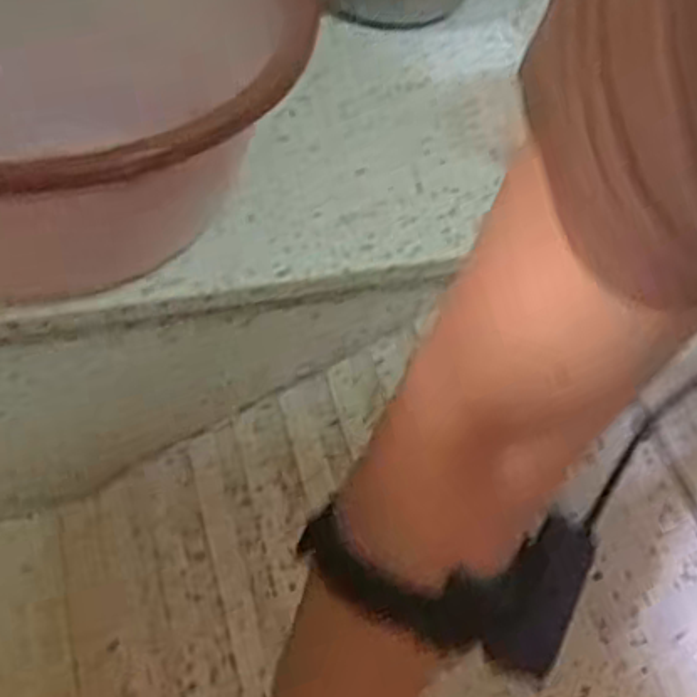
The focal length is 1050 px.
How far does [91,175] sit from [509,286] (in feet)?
0.670

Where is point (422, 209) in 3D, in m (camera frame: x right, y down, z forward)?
(0.046, -0.086, 0.646)

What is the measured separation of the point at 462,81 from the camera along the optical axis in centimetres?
73.4

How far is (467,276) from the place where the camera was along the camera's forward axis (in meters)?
0.375

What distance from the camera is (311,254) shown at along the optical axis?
2.005 ft

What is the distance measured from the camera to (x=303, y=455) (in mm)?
651

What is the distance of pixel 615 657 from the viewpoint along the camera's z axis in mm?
515

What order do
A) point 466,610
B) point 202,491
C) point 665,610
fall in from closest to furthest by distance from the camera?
point 466,610, point 665,610, point 202,491

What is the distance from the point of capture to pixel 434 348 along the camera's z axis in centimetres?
38.8

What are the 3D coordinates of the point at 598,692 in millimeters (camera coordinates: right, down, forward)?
(119, 164, 512)

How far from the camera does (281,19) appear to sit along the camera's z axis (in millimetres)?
766

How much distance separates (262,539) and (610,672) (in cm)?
21.8

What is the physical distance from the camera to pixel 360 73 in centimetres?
72.0

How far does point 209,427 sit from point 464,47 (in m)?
0.336

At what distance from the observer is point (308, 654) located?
1.589 feet

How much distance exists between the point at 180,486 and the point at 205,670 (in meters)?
0.124

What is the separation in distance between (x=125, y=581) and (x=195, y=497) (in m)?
0.065

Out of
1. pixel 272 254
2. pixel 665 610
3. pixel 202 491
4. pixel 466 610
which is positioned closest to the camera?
pixel 466 610

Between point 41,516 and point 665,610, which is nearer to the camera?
point 665,610

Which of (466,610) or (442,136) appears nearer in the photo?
(466,610)

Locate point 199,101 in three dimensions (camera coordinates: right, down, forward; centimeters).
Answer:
(-11.2, -18.5, 78.1)

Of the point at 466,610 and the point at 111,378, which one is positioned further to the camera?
the point at 111,378

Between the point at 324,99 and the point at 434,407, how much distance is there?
367mm
